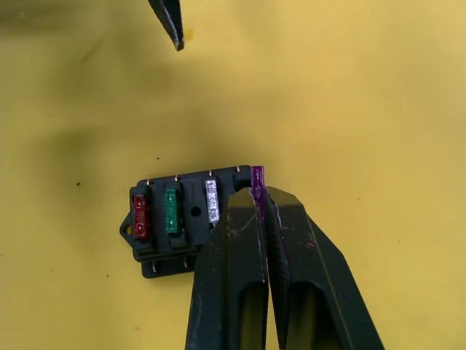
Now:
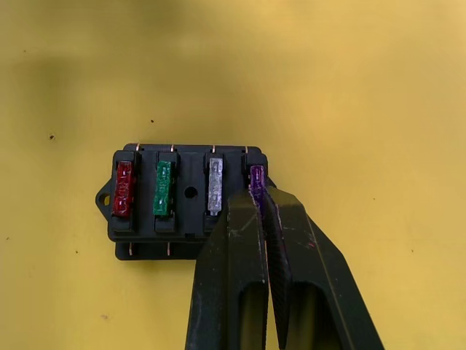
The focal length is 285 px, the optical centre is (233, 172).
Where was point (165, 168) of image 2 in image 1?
[171, 195]
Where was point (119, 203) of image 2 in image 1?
[139, 228]
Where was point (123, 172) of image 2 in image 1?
[138, 203]
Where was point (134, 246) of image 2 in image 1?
[156, 263]
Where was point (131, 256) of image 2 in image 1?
[155, 273]
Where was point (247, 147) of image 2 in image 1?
[239, 166]
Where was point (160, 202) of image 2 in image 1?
[171, 222]
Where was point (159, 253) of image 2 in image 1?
[178, 267]
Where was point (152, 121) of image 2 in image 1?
[158, 158]
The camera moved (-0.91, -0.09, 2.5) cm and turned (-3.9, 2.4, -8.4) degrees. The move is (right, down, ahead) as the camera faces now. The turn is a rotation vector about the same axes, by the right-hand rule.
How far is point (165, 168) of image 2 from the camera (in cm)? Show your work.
Match in image 1: (171, 195)
Lens distortion: small
Without the rotation = (171, 195) rotated by (3.9, -2.4, 8.4) degrees = (157, 166)
Shift in x = 157 - 165 = -8 px, too small to triangulate
Depth by eye: about 11.8 cm
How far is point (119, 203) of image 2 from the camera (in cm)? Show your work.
Match in image 1: (139, 228)
Lens distortion: small
Without the rotation = (139, 228) rotated by (3.9, -2.4, 8.4) degrees = (121, 194)
Shift in y = 194 - 203 = -9 px, too small to triangulate
Depth by eye: about 11.4 cm
